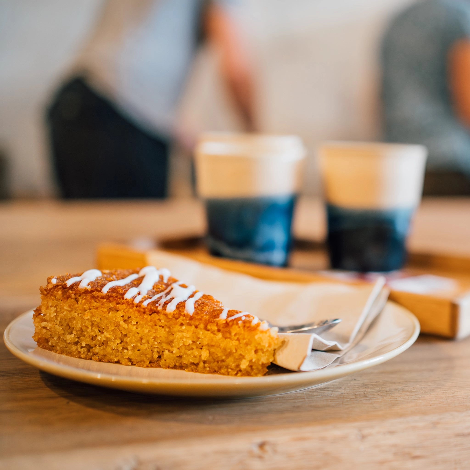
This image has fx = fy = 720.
> Tell me how far into the scene the glass of coffee at column 249, row 194 sits, measured from the camera. (Unit: inches)
20.0
> So how far away from us is the silver fork in this picture? (Unit: inches)
14.1
> Of the slice of cake at column 149, row 324 and the white napkin, which sits deeper in the scene?
white napkin
> If you measured from the camera, would the surface at column 206, row 179 or the surface at column 345, row 326 be closer?
surface at column 345, row 326
> How far apart, point to point, are the glass of coffee at column 249, row 194 and the silver fork at column 309, row 326? (Unit: inches)
6.7
> At what distance from the camera does the surface at column 288, row 354 appear? (Unit: inches)
12.5
